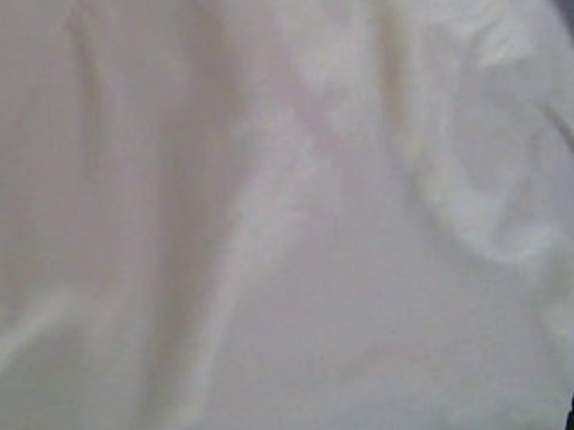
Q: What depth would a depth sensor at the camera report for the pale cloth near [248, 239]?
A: It's 7.6 in away.
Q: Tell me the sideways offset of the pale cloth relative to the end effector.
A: For the pale cloth: 0.2 in right.
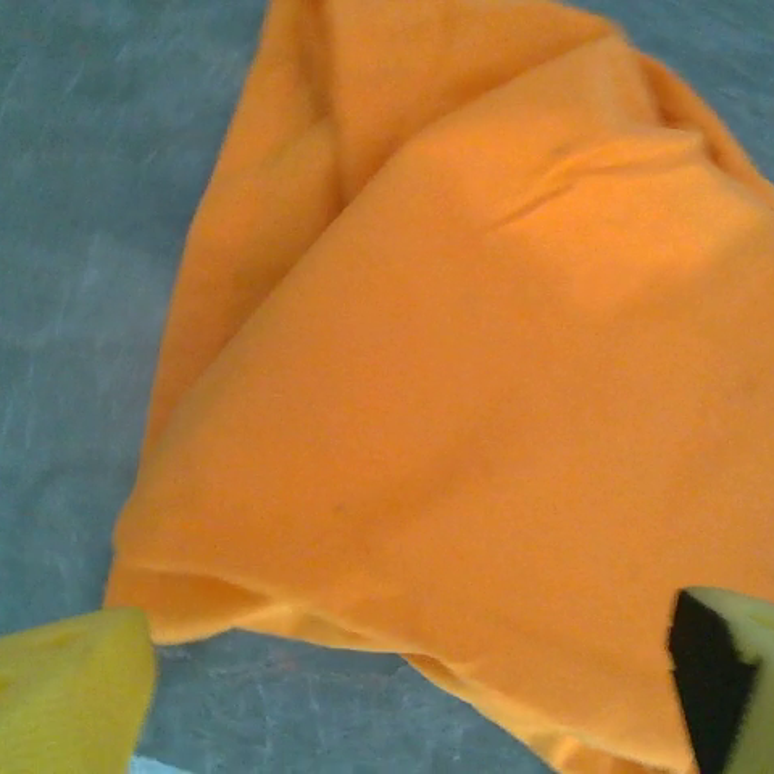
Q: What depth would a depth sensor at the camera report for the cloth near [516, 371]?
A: It's 9.9 in away.
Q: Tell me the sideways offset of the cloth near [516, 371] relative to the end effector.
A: For the cloth near [516, 371]: 1.7 in right.
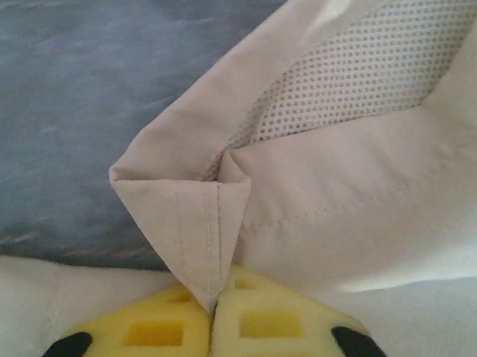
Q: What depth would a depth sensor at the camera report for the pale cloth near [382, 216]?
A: It's 3.8 in away.
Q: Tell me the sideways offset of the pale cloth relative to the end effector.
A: For the pale cloth: 1.7 in right.
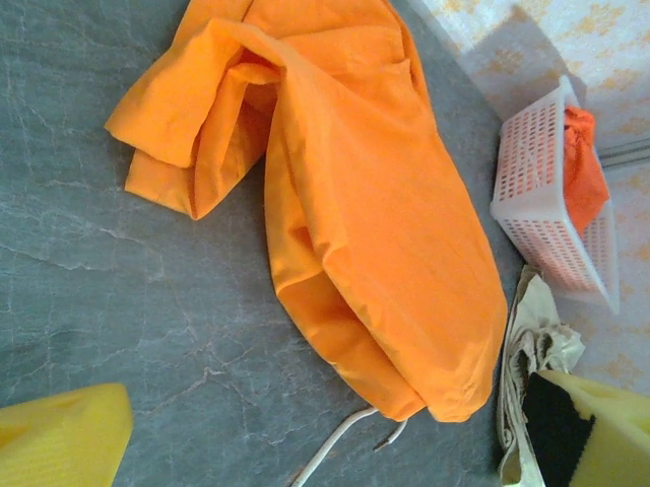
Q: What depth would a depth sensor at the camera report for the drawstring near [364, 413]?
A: It's 13.3 in away.
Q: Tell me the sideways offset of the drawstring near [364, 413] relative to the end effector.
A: For the drawstring near [364, 413]: 1.3 in right.
